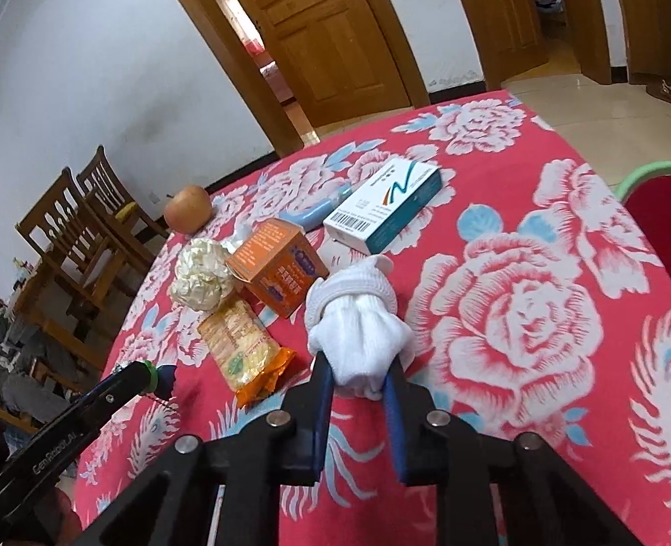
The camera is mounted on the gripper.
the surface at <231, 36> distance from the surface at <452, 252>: 75.0 inches
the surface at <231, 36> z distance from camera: 51.7 inches
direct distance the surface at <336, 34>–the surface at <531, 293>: 77.6 inches
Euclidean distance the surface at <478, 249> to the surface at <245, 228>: 7.8 inches
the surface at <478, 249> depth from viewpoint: 6.9 inches
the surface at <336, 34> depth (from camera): 57.2 inches
